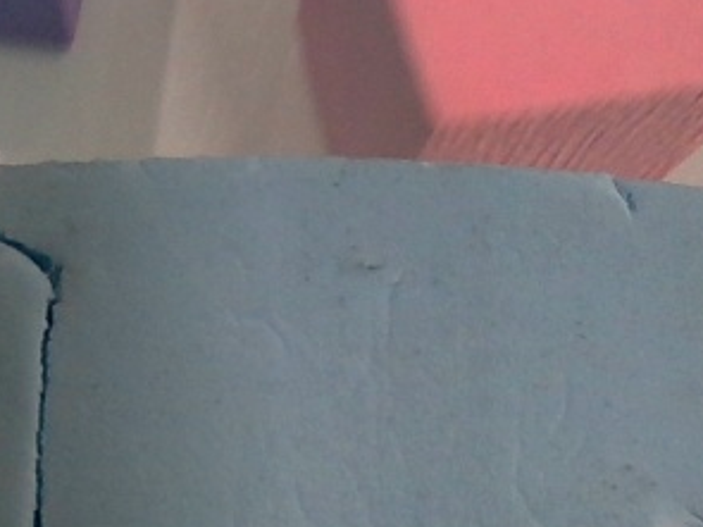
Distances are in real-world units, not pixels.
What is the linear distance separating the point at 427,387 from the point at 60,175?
2.9cm

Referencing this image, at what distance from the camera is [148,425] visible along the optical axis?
2.44 inches

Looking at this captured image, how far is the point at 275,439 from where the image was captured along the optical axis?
63 mm

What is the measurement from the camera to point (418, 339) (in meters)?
0.067

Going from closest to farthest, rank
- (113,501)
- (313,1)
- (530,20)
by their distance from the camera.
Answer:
1. (113,501)
2. (530,20)
3. (313,1)

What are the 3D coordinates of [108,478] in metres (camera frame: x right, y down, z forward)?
(-0.016, 0.014, 0.061)

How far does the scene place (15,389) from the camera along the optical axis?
0.062m

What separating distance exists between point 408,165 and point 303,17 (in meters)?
0.155

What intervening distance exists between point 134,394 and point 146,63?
172 millimetres

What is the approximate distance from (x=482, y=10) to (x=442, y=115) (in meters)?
0.021

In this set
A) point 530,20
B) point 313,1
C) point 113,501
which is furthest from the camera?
point 313,1

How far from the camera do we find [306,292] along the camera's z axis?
0.066 metres

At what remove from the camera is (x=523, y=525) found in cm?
6.6

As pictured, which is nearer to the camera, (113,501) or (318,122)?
(113,501)

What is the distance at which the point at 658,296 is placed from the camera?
7.2 cm

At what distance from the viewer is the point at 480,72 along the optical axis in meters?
0.157

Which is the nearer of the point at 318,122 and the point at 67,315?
the point at 67,315

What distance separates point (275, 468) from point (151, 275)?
0.61 inches

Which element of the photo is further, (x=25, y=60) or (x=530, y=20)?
(x=25, y=60)

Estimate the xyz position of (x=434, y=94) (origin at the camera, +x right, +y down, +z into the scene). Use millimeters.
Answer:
(12, -26, 155)

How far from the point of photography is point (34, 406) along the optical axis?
6.2cm

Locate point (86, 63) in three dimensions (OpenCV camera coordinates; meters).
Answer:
(-0.062, -0.047, 0.219)

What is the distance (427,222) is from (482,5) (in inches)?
4.01
